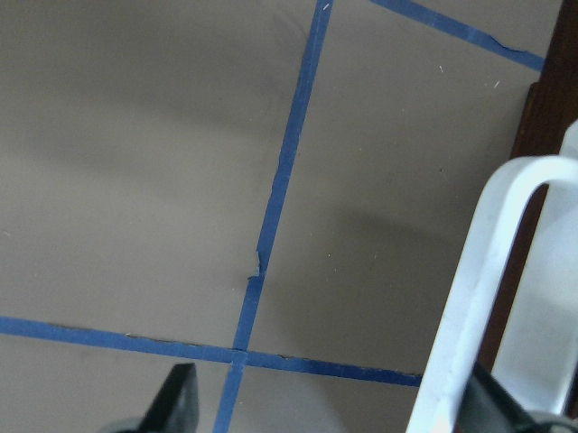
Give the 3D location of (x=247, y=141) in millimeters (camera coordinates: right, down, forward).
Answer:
(-29, -44, 254)

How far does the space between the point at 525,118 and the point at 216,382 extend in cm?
28.0

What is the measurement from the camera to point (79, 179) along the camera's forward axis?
23.4cm

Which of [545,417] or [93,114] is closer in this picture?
[545,417]

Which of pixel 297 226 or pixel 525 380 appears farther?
pixel 297 226

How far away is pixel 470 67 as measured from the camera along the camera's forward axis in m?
0.284

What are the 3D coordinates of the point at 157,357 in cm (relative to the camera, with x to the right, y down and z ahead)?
(-8.5, 8.9, 25.9)

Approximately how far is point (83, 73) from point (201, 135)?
0.231 ft

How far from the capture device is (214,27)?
24.0 cm

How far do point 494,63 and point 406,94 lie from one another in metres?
0.070

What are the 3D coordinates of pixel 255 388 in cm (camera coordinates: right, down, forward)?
(-2.6, 11.7, 27.8)

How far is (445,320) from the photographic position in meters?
0.160

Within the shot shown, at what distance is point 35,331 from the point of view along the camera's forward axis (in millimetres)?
239

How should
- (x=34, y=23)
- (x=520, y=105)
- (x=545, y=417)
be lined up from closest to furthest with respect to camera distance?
(x=545, y=417) → (x=34, y=23) → (x=520, y=105)

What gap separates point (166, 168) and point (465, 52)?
8.29 inches

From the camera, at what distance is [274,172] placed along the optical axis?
0.261m

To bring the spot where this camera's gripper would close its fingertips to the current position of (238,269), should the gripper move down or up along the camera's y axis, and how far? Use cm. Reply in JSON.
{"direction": "up", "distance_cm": 2.5}

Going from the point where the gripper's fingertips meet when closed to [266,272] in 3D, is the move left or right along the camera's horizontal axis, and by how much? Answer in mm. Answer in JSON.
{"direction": "left", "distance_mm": 28}

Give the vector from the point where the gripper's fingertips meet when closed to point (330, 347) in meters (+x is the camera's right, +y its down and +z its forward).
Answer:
(0.014, 0.032, 0.128)

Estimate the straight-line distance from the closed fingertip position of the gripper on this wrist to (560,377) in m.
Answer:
0.092

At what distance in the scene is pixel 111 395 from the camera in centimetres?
25.5

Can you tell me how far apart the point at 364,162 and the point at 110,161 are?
6.10 inches

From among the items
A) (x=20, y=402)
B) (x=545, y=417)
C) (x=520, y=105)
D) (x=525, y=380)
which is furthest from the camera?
(x=520, y=105)

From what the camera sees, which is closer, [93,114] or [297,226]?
[93,114]

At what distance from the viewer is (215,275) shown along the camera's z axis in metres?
0.261

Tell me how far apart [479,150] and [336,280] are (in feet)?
0.450

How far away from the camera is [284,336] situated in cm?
27.8
